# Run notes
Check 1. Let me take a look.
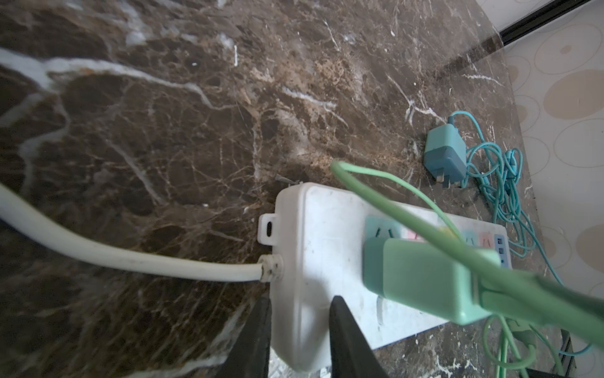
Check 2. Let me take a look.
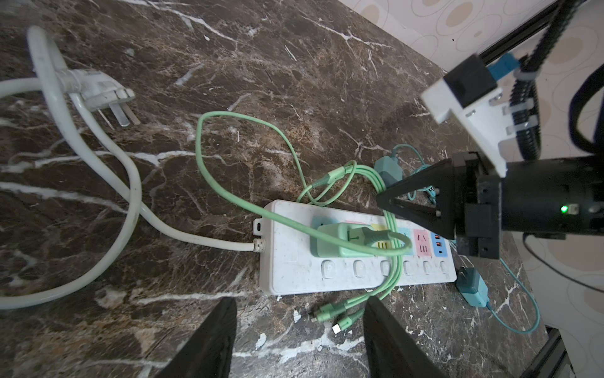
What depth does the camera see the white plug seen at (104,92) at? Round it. Maybe 15 centimetres.
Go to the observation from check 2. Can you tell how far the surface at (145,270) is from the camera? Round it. Somewhere near 16 centimetres.
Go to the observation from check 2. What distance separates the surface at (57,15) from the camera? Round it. About 18 centimetres.
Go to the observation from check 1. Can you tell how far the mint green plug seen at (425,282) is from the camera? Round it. Approximately 8 centimetres.
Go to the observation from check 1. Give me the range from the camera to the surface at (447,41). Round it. The camera is 33 centimetres from the surface at (447,41).
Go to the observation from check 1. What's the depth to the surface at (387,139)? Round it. About 20 centimetres.
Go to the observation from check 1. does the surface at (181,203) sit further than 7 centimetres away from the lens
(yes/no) Yes
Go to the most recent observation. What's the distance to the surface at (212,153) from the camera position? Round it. 21 centimetres.
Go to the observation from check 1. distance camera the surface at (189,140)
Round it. The surface at (189,140) sits about 10 centimetres away.
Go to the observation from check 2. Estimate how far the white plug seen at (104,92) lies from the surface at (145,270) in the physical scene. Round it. Roughly 13 centimetres.
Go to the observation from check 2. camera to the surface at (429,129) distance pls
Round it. About 48 centimetres from the camera.
